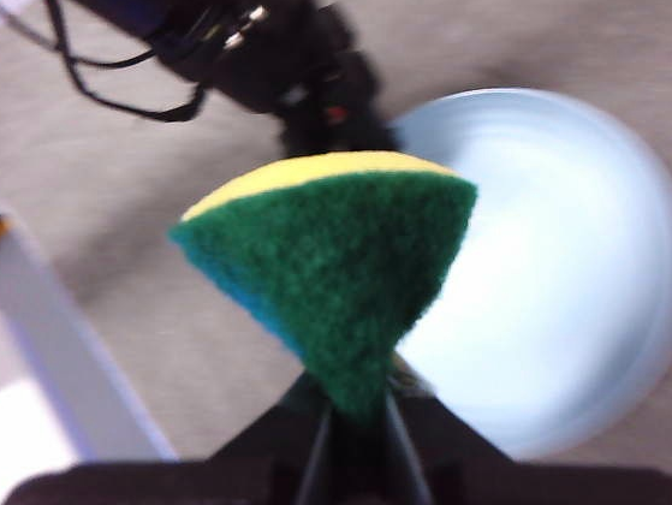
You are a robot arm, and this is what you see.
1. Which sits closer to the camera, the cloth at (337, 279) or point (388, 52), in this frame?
Closer: the cloth at (337, 279)
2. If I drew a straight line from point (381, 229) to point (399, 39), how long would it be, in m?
Roughly 0.400 m in a straight line.
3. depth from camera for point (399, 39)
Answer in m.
About 0.446 m.
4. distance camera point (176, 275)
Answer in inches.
Around 16.0 in.
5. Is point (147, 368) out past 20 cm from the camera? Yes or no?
yes
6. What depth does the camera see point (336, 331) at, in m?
Depth: 0.092 m.
